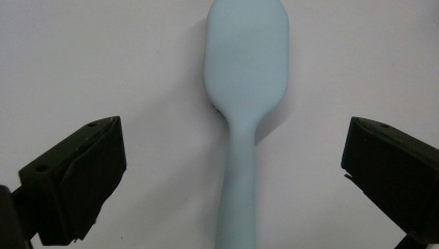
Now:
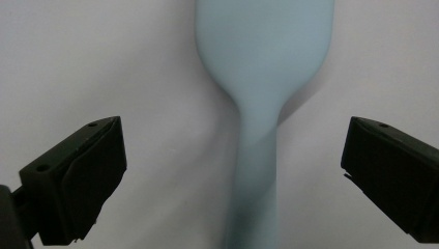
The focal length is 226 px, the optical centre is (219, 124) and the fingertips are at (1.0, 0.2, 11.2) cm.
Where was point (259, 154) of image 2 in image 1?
[244, 160]
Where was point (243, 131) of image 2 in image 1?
[232, 141]
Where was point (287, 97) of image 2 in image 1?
[262, 114]
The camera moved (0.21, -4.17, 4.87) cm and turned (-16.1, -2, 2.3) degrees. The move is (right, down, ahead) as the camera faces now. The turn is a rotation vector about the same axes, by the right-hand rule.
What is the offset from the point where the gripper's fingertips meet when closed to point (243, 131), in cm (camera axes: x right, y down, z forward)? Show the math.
Match in image 1: (232, 141)
Lens distortion: small
Without the rotation = (232, 141) rotated by (16.1, 2, -2.3) degrees = (240, 76)
Shift in y = 76 - 131 = -55 px
Pixels from centre = 76 - 124 = -48 px
Depth = (focal length * move down - pixels from centre * move ahead) / shift = (226 * (-4.17) - (-48) * 4.87) / (-55) = (-942.42 - (-233.76)) / (-55) = -708.66 / (-55) = 12.9 cm
Right of the camera = (x - centre x) * depth / focal length = (243 - 219) * 12.9 / 226 = 1.4 cm
Down from the camera = (y - centre y) * depth / focal length = (131 - 124) * 12.9 / 226 = 0.4 cm
From the fingertips = (right, down, depth) - fingertips = (1.4, 0.4, 12.9) - (1.0, 0.2, 11.2) = (0.4, 0.2, 1.7) cm
Between the fingers? no
